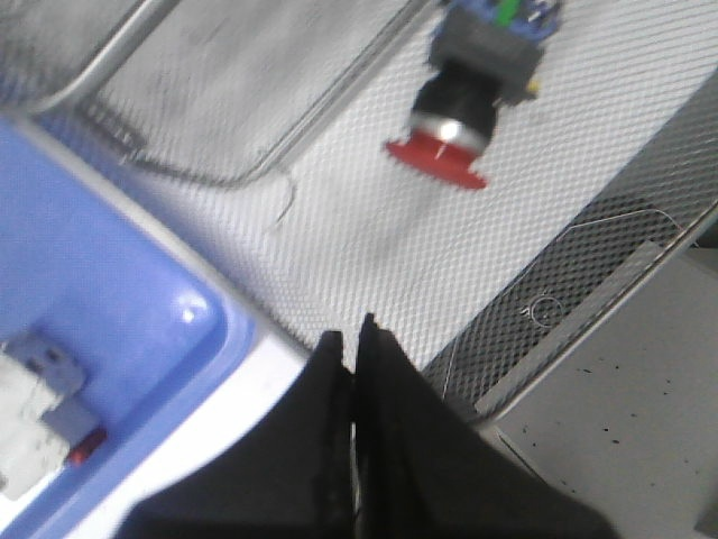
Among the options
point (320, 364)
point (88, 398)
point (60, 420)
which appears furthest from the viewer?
point (88, 398)

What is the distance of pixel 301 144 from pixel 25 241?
0.15m

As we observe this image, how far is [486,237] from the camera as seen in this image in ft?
0.96

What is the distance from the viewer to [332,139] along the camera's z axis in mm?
289

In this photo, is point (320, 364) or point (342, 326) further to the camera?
point (342, 326)

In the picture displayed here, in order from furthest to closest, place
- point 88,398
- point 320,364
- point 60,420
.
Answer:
point 88,398 > point 60,420 > point 320,364

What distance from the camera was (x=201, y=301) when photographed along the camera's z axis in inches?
11.51

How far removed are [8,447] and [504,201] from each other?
0.28 m

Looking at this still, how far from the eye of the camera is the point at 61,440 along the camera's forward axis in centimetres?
27.0

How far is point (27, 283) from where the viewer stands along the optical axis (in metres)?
0.29

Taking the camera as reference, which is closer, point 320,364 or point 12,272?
point 320,364

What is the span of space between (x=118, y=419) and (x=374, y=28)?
9.78 inches

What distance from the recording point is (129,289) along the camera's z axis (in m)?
0.29

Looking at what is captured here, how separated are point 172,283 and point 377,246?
0.364 ft

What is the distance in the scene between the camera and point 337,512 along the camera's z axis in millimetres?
66

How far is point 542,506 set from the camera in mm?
61

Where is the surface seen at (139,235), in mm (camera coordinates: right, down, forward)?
(-115, -5, 290)

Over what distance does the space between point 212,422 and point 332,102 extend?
18.5 cm

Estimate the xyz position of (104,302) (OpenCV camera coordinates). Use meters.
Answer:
(-0.136, 0.031, 0.295)

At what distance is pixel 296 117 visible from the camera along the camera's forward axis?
28.8cm

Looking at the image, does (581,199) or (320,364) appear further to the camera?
(581,199)

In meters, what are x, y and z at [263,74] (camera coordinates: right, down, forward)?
(-0.050, -0.088, 0.285)

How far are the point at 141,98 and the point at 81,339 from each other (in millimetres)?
132
